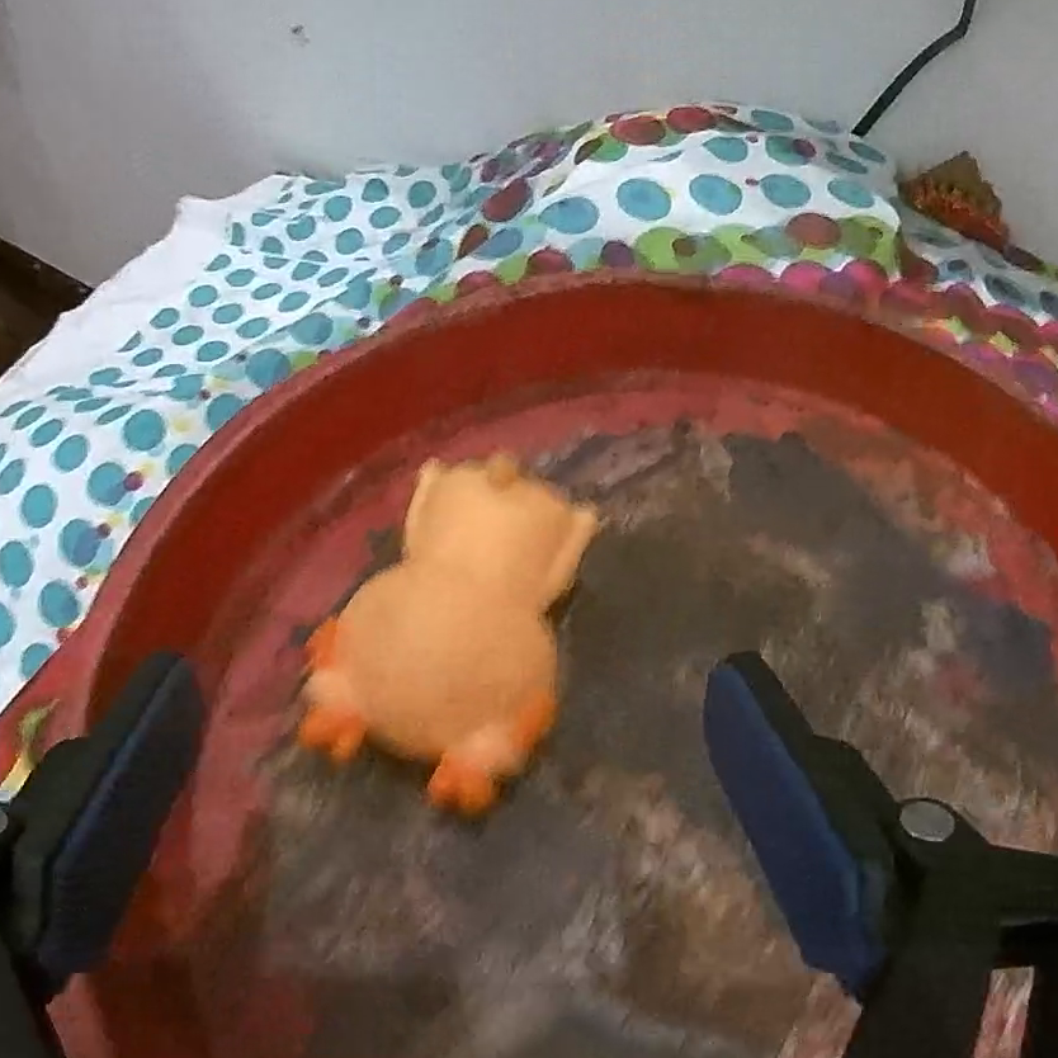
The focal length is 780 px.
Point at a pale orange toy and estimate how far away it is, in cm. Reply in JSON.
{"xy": [438, 660], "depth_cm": 16.4}
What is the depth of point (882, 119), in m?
0.365
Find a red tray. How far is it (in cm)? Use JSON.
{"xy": [367, 1015], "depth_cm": 14.4}
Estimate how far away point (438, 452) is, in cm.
25.7
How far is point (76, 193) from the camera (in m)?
1.030
